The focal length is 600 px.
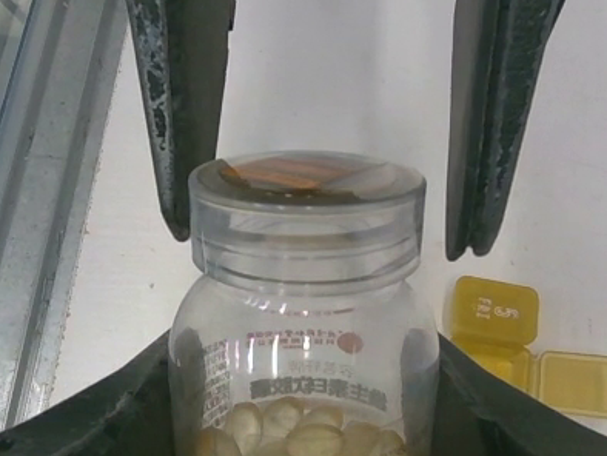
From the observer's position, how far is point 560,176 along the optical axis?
338 millimetres

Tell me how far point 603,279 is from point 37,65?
34.2 cm

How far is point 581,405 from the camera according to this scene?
0.262 m

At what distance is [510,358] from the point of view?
0.277m

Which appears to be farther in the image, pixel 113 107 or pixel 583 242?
pixel 113 107

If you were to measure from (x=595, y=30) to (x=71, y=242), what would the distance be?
1.110 feet

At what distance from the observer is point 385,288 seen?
9.5 cm

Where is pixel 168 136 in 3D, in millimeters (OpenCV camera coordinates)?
(-24, -16, 107)

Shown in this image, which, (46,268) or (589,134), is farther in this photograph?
(589,134)

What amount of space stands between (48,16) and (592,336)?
36.3 centimetres

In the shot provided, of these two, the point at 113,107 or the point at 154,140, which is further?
the point at 113,107

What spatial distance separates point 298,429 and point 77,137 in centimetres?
29.2

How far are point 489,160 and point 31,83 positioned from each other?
324 millimetres

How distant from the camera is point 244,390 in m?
0.092

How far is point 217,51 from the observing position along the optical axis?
13.2 centimetres

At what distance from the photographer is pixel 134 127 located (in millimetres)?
342

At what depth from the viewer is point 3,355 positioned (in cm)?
29.3

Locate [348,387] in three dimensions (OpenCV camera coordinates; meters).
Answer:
(0.007, 0.025, 0.091)

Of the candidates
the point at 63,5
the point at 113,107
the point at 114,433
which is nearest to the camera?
the point at 114,433

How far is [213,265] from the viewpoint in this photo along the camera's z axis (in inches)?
3.67

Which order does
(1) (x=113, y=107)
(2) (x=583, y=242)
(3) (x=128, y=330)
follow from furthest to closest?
(1) (x=113, y=107)
(2) (x=583, y=242)
(3) (x=128, y=330)

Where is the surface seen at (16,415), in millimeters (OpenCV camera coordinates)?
(-135, 88, 276)

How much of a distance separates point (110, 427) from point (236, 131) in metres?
0.272
